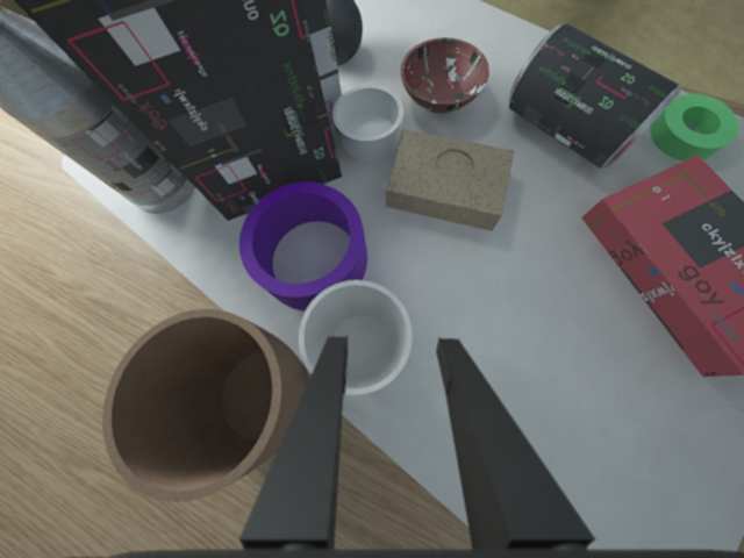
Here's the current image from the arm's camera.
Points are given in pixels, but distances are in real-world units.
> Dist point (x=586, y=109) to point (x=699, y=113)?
143 mm
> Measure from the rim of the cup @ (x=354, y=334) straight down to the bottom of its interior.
56 mm
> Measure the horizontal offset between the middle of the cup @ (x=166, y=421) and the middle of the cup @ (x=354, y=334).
86 mm
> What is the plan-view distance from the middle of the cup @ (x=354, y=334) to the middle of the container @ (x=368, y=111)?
209 mm
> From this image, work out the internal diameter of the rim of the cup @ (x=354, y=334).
67 mm
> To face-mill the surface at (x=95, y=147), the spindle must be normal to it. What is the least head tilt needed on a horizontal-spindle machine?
0°
